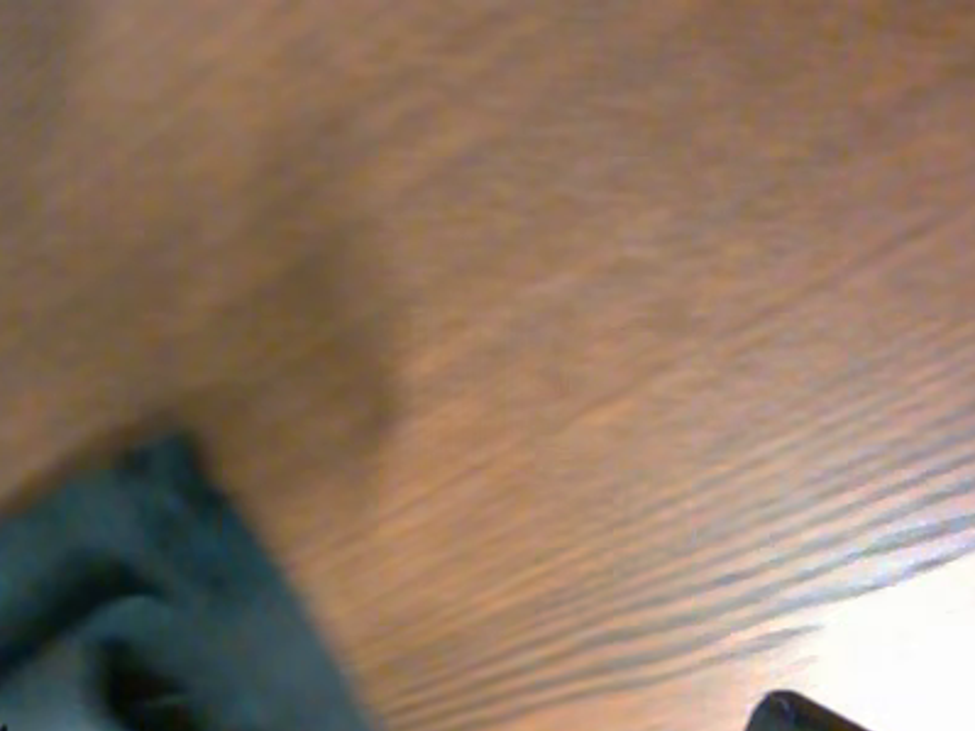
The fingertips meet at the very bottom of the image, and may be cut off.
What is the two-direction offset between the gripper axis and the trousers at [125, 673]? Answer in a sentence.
Aligning the claw with the trousers at [125, 673] in the end effector's frame takes 6.5 cm left and 7.2 cm down.

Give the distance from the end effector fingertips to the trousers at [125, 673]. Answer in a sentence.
The separation between the fingertips and the trousers at [125, 673] measures 13.4 cm.

